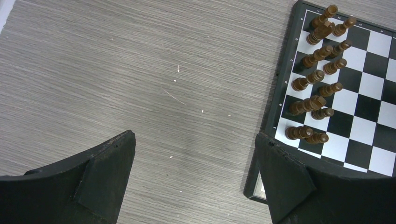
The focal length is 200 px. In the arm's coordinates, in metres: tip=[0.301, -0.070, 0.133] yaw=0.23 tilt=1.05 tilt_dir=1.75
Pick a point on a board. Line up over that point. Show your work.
Board: at (368, 135)
Going straight down, the gripper lands at: (188, 142)
Error right in the image ≈ 0.233 m
Error up in the image ≈ 0.009 m
Image right, in the arm's axes = (cos(yaw), sin(yaw)) = (cos(0.23), sin(0.23)) = (0.974, 0.228)
Image up, in the arm's axes = (-sin(yaw), cos(yaw)) = (-0.228, 0.974)
Move = error right × image right + error up × image up = 0.233 × (0.974, 0.228) + 0.009 × (-0.228, 0.974) = (0.225, 0.062) m
New position = tip + move = (0.301, -0.070) + (0.225, 0.062) = (0.526, -0.008) m
Distance to move = √(0.225² + 0.062²) = 0.233 m
Already lined up (within 0.02 m)? 0.233 ≥ 0.02, so no
